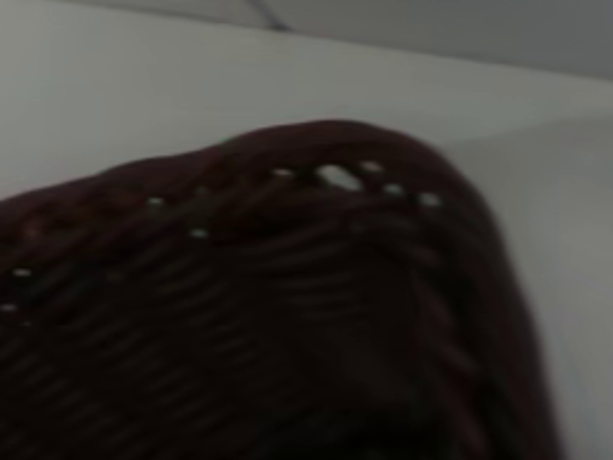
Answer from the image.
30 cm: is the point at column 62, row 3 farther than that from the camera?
Yes
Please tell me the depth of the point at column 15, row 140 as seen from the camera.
41.5 cm
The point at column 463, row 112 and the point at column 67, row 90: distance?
12.0 cm
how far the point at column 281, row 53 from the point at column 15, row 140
8.5 cm
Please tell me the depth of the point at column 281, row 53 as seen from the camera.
39.1 cm
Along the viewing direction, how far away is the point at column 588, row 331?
33.9 cm
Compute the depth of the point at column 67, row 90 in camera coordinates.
41.4 cm
